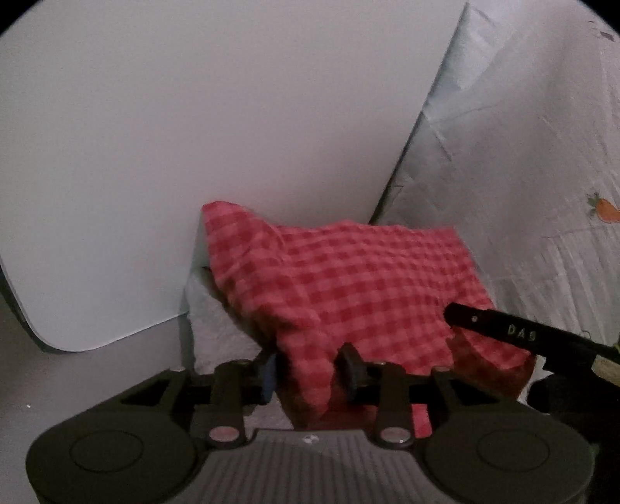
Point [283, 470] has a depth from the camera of 47 mm.
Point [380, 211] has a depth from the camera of 387 mm.
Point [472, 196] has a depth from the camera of 304 mm.
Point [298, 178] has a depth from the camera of 254 mm.
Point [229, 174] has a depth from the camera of 200 mm.
